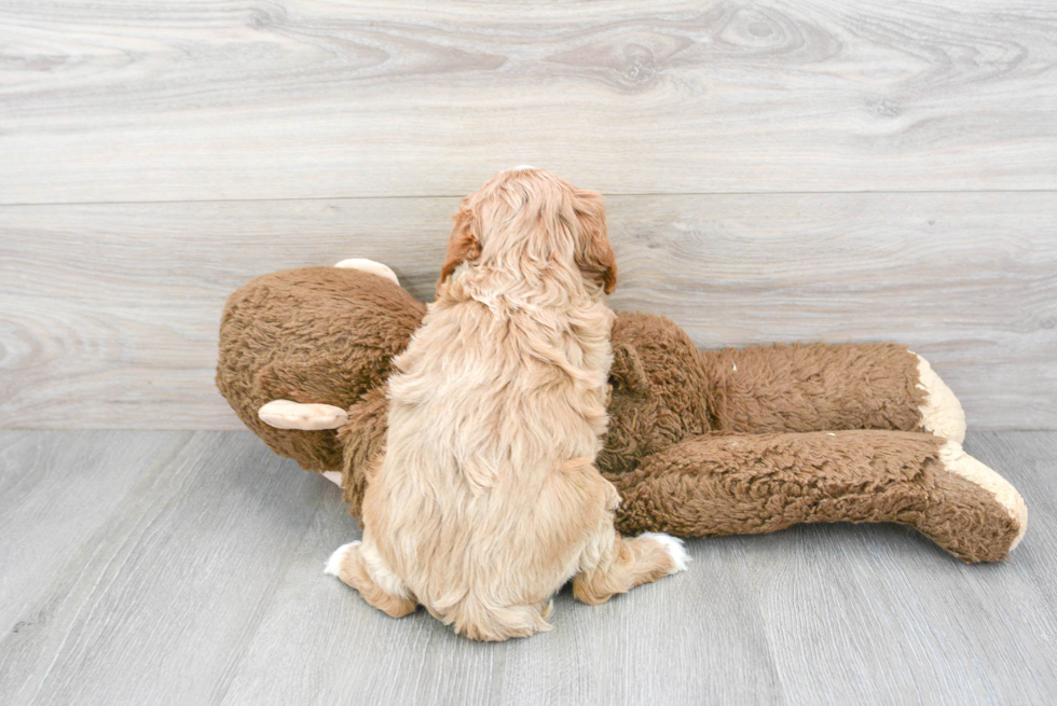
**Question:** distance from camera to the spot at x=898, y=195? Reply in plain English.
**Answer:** 70.4 cm, roughly.

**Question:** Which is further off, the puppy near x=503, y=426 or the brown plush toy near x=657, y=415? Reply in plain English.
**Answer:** I think the brown plush toy.

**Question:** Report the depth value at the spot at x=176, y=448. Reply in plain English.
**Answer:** About 82.0 cm from the camera.

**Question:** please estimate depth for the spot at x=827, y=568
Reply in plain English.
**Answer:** I'd say 64.5 cm.

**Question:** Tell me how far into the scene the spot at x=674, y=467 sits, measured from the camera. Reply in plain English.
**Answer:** Around 65.1 cm.

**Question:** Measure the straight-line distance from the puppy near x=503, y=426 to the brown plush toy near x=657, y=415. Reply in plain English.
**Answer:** Best guess: 14.5 cm.

